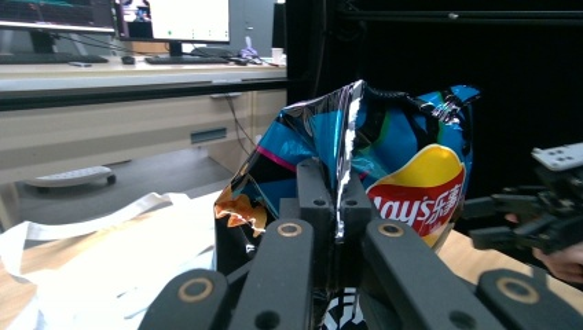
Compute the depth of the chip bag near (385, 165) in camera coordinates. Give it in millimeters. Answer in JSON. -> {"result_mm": 129}
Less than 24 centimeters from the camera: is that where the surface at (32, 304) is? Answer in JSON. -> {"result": false}
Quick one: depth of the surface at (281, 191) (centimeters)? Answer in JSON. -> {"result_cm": 13.4}
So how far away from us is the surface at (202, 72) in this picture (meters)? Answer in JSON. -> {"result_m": 1.266}
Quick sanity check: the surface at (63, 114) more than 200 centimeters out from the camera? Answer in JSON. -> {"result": false}
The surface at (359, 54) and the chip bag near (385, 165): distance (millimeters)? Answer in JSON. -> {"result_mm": 1359}
